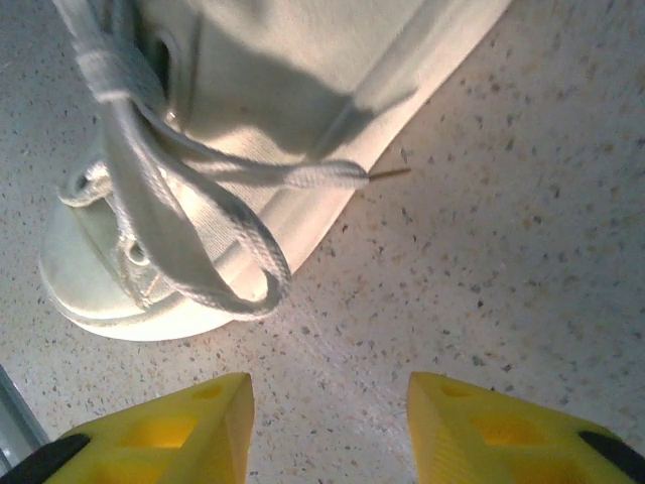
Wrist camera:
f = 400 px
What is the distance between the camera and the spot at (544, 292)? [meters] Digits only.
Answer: 0.134
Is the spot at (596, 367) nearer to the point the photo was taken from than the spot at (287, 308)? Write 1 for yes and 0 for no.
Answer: 1
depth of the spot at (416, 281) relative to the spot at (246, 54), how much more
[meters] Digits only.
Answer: 0.056
